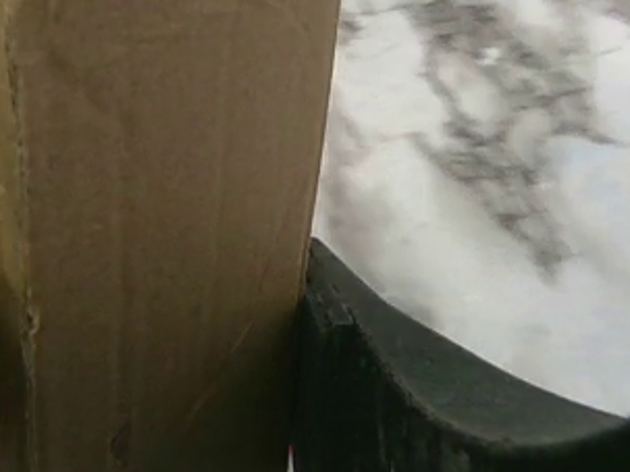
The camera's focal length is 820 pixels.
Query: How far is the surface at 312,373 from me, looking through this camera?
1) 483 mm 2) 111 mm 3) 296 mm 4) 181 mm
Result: 2
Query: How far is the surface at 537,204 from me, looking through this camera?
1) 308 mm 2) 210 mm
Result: 1
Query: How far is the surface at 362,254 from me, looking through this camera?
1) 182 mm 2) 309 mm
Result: 2
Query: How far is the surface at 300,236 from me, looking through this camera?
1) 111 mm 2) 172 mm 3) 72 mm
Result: 1
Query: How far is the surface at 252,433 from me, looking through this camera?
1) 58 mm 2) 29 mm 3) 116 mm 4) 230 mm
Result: 3
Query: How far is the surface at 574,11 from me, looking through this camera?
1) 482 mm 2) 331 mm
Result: 2
